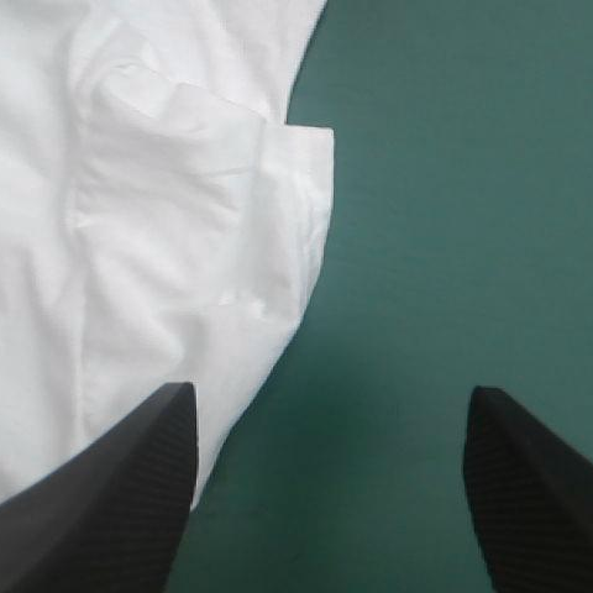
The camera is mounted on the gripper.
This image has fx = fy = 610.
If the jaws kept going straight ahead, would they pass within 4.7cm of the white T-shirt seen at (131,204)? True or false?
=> false
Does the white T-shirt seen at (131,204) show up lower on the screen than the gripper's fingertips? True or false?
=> false
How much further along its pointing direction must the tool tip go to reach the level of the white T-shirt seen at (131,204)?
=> 152mm
